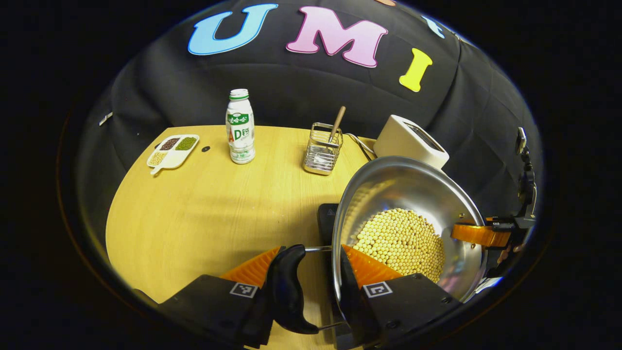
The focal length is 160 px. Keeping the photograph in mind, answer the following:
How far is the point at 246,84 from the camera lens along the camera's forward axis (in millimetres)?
409

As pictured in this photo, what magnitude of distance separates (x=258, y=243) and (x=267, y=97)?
1.679 feet

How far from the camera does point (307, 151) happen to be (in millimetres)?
359

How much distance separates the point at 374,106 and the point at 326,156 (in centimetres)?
39.8

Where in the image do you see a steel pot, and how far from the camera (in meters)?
[403, 187], 0.220 meters

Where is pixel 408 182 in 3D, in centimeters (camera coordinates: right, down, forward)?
(15.9, 0.8, 21.6)

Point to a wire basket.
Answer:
(323, 151)

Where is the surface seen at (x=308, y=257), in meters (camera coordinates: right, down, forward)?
(-0.003, 0.155, 0.235)

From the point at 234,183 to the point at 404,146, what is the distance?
437 mm

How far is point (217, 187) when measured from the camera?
0.988 ft

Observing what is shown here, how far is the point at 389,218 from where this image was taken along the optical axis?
210 mm

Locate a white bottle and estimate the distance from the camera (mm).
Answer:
(239, 127), 286 mm

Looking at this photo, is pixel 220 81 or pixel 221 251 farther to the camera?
pixel 220 81

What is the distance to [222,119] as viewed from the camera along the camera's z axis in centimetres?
49.1

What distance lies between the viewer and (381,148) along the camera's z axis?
1.512 ft

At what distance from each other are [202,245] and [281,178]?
0.238 m

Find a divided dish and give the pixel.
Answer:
(172, 151)

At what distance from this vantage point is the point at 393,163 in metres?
0.190

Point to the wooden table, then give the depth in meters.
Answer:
(204,209), 0.255 meters

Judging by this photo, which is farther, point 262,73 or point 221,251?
point 262,73

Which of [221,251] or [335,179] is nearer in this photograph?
[221,251]

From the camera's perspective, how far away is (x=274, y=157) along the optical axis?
405 millimetres
